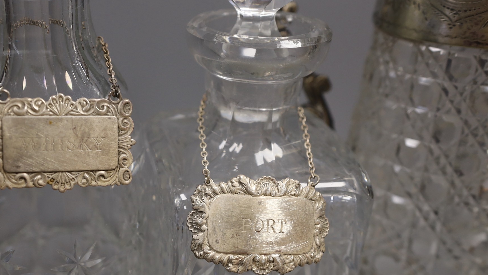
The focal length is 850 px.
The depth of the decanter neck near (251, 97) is 32.1 centimeters.
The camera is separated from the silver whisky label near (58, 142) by 28.9 centimeters.
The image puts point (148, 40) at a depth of 40.0 centimeters.
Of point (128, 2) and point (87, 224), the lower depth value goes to point (87, 224).
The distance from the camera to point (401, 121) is 36.8 centimeters.
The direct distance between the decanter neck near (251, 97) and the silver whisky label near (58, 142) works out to 7.8 centimeters.
